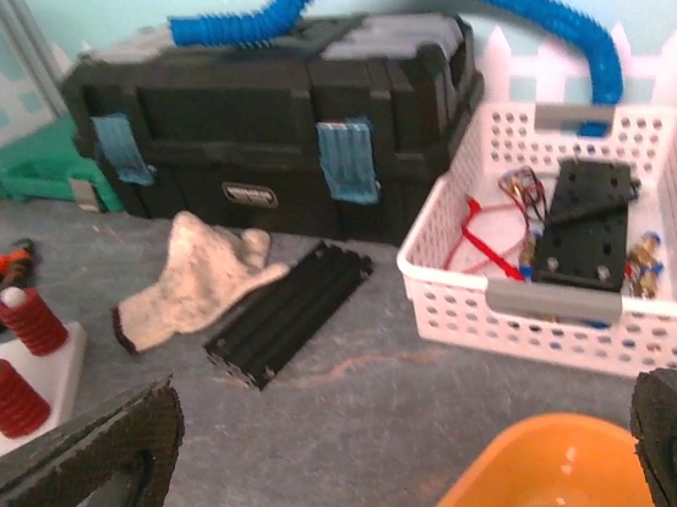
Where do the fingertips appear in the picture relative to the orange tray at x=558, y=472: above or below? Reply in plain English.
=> The fingertips appear above the orange tray at x=558, y=472 in the picture.
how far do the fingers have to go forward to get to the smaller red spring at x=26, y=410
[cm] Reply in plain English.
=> The forward offset of the smaller red spring at x=26, y=410 from the gripper's fingertips along the tool axis is 15.7 centimeters.
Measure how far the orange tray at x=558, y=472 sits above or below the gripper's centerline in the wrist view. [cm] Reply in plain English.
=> The up/down offset of the orange tray from the tool axis, in the gripper's frame, is 15.4 centimeters down.
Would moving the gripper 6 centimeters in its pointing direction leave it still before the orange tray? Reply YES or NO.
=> YES.
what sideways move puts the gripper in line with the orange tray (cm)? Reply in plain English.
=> To line the gripper up with the orange tray, it needs to move 8.9 centimeters to the right.
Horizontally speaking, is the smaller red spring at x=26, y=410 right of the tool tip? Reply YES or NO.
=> NO.
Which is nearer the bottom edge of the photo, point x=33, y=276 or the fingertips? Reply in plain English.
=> The fingertips are closer to the bottom edge than point x=33, y=276.
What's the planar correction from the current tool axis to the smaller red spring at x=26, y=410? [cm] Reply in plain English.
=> The alignment correction needed for the smaller red spring at x=26, y=410 in the tool frame is 25.0 centimeters to the left and 17.7 centimeters down.
